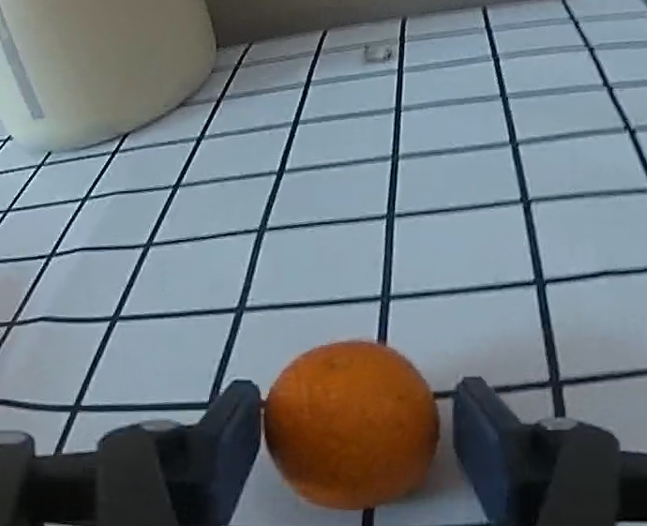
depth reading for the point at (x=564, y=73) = 30 cm.
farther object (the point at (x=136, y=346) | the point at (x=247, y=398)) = The point at (x=136, y=346).
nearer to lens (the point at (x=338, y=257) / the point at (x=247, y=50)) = The point at (x=338, y=257).
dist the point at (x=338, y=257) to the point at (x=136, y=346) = 7 cm.
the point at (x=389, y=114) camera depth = 30 cm.
